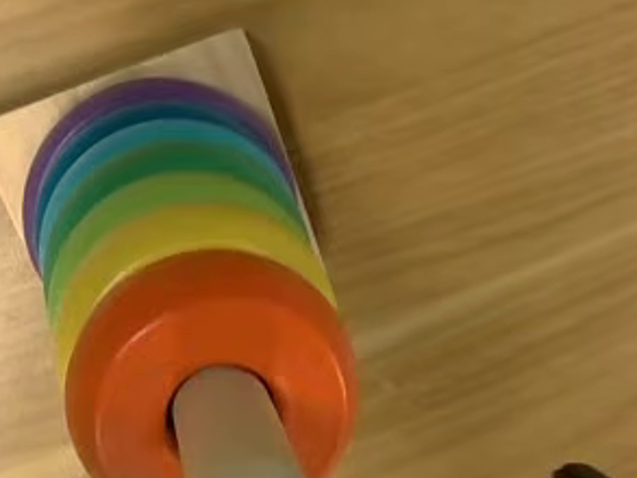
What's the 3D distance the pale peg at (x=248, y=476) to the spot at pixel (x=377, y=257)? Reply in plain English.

About 7.6 inches.

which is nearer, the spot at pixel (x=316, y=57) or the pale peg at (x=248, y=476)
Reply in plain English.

Should be the pale peg at (x=248, y=476).

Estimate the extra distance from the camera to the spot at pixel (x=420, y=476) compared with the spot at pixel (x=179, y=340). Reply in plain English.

Estimated 7.5 inches.

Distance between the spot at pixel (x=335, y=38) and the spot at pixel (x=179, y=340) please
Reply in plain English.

Estimated: 6.4 inches.

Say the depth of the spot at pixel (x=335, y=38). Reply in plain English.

It's 10.7 inches away.

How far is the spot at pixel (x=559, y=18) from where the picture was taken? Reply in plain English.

I'd say 11.4 inches.

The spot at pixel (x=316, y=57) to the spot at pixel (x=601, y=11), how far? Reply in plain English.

My estimate is 3.9 inches.

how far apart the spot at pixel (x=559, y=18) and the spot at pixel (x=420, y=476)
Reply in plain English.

approx 6.8 inches

